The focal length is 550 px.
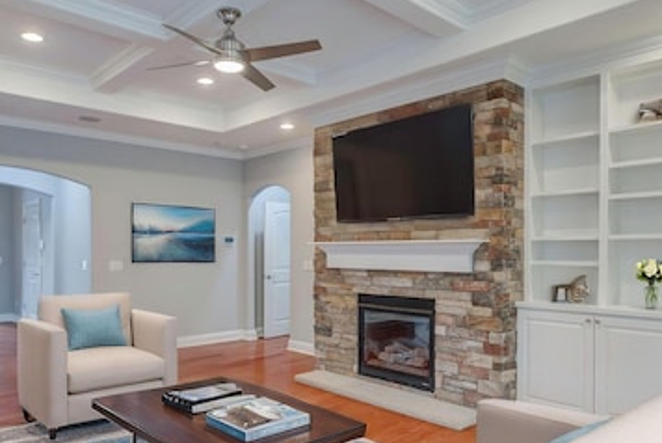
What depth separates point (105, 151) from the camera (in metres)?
6.15

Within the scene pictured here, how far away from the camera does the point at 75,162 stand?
5.92m

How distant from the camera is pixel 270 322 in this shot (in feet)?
25.1

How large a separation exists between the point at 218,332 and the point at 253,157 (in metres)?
2.36

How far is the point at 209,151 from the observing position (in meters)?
7.06

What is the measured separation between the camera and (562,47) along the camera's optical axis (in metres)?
3.85

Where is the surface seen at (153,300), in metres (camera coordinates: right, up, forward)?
(-2.15, -0.97, 6.48)

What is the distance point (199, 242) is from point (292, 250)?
1.21 meters

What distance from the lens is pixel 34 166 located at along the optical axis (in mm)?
5625

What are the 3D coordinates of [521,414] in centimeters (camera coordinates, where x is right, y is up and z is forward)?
(65, -67, 187)

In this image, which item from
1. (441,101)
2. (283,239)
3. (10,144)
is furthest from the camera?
(283,239)

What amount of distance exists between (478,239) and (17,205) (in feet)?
28.0

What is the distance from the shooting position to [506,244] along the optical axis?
4.06 m

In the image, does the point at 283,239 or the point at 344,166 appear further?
the point at 283,239

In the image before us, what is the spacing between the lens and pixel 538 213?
14.2 feet

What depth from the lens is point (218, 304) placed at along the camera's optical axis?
7.12 metres

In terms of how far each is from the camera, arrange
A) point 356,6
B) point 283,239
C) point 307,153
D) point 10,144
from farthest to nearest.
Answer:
1. point 283,239
2. point 307,153
3. point 10,144
4. point 356,6

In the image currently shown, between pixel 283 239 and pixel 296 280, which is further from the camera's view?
pixel 283 239

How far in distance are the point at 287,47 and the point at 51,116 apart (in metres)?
3.37

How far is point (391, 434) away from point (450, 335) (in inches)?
40.4

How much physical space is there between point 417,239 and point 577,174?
4.20ft

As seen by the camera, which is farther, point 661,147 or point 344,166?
point 344,166

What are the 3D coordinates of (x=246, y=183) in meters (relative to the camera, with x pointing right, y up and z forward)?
(-1.15, 0.49, 7.42)
